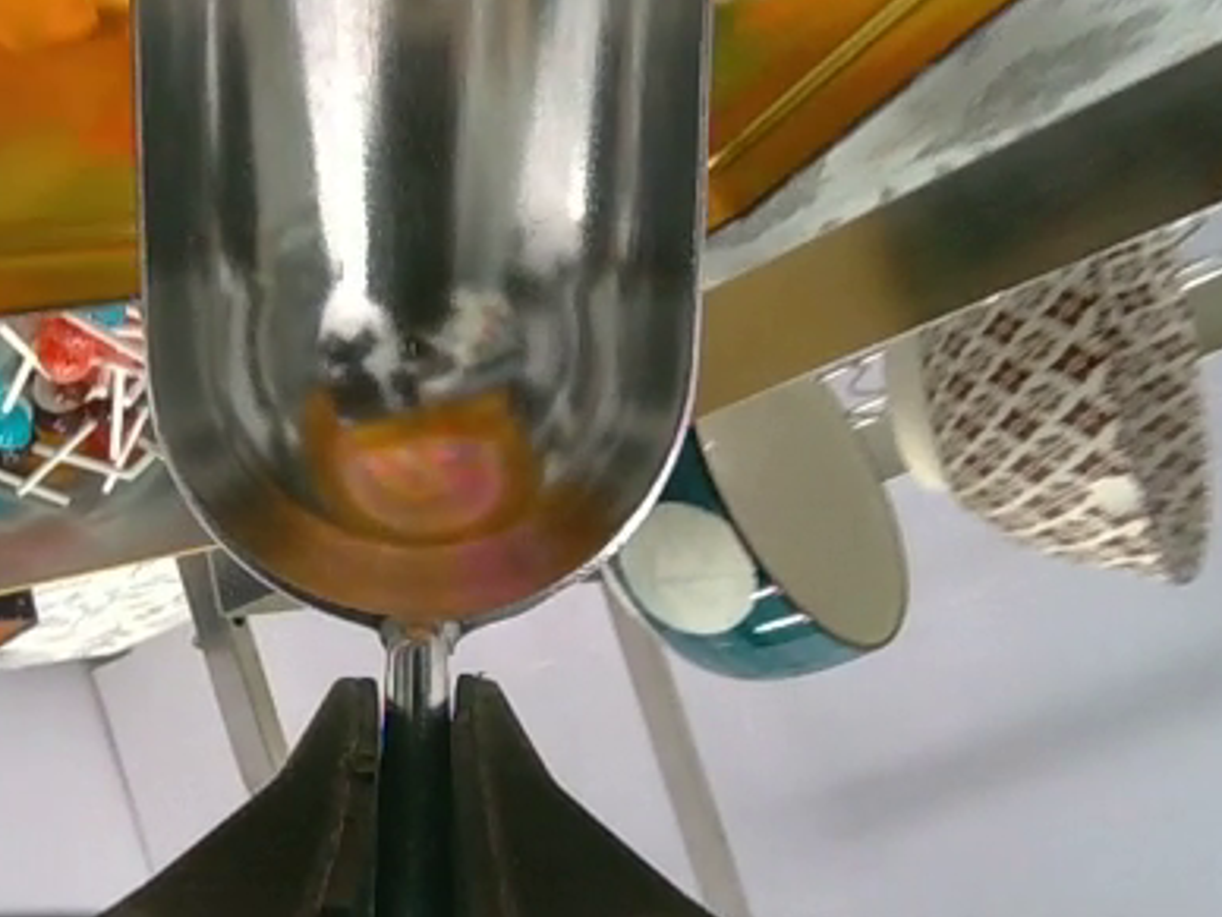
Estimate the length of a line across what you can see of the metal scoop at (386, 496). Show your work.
Physical size ≈ 4.8 cm
Endpoints: (190, 496), (650, 496)
Size in the image = 650 - 190 = 460 px
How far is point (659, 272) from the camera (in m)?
0.123
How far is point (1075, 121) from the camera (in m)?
0.251
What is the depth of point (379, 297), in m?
0.127
